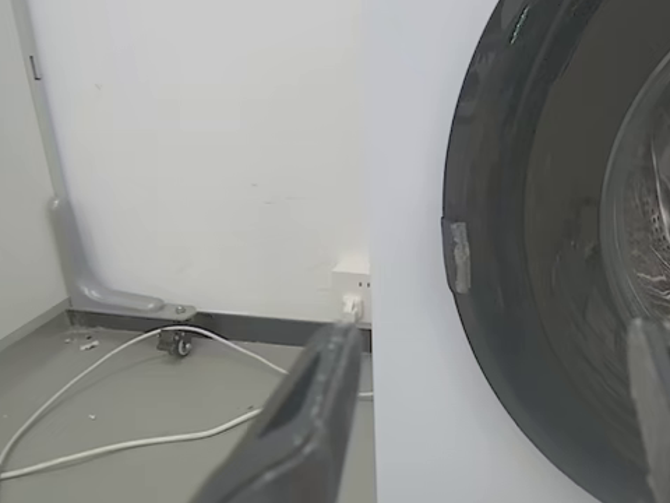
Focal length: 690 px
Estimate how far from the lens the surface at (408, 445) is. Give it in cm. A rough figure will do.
54
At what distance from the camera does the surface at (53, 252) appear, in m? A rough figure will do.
1.33
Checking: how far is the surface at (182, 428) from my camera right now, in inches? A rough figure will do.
44
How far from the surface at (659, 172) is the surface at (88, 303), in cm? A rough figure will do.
117
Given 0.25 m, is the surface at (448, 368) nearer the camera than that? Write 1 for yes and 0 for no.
0
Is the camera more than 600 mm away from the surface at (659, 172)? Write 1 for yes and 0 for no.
0
